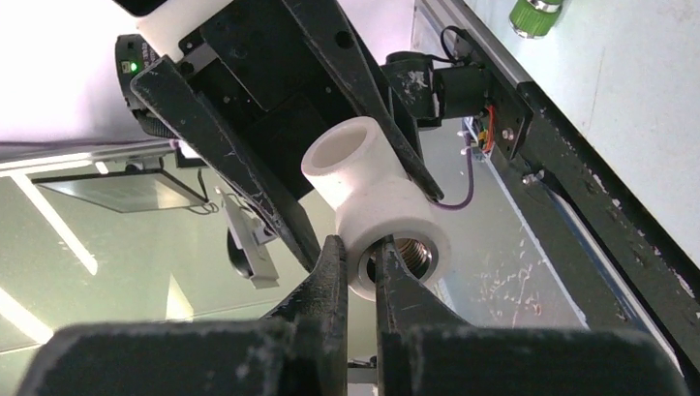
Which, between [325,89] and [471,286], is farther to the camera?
[471,286]

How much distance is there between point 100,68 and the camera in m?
0.729

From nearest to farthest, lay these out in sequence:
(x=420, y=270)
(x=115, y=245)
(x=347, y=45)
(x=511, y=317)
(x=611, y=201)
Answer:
(x=420, y=270)
(x=347, y=45)
(x=611, y=201)
(x=511, y=317)
(x=115, y=245)

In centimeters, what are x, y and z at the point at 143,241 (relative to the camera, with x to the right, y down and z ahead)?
(-62.3, 13.1, 128.6)

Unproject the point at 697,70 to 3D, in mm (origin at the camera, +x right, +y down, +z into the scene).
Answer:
(212, -78, 241)

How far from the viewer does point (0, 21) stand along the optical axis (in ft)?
2.125

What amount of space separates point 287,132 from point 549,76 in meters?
0.293

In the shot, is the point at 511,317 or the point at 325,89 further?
the point at 511,317

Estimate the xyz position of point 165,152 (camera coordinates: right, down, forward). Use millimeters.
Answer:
(-373, -92, 853)

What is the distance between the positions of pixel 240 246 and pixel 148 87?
0.563 meters

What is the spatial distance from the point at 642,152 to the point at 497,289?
322mm

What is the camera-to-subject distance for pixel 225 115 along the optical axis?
0.212 m

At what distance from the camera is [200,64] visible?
20.0 cm

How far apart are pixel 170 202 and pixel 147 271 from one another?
0.589 m

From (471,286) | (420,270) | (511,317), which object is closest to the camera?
(420,270)

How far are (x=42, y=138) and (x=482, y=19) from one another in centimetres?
82.0

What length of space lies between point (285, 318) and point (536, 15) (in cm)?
36.8

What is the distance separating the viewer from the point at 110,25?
679 millimetres

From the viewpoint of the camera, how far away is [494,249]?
1.839ft

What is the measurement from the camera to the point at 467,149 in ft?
1.925

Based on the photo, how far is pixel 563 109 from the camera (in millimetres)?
375

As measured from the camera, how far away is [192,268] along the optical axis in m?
1.447

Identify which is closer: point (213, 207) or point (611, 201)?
point (611, 201)
